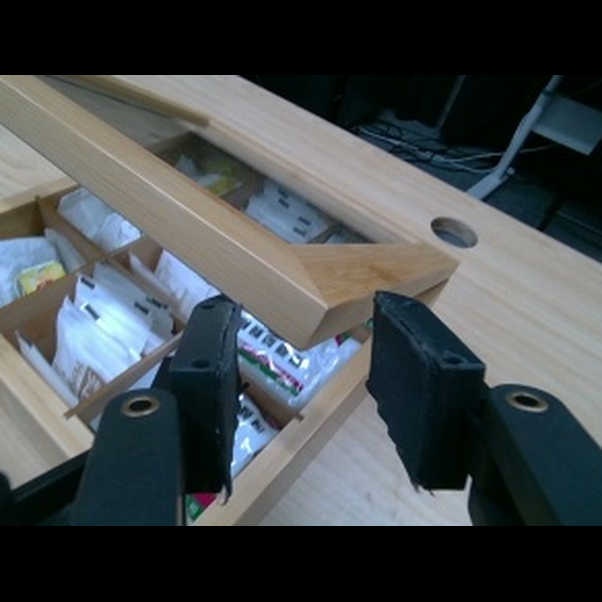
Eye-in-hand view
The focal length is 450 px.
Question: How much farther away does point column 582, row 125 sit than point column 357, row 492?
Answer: ~1.495 metres

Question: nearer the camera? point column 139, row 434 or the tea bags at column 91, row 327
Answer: Point column 139, row 434

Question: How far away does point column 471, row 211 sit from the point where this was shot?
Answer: ~0.503 metres

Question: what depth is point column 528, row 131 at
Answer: ~1.843 metres

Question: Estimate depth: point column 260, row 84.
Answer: ~1.839 metres

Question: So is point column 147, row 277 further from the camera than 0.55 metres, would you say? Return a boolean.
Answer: False

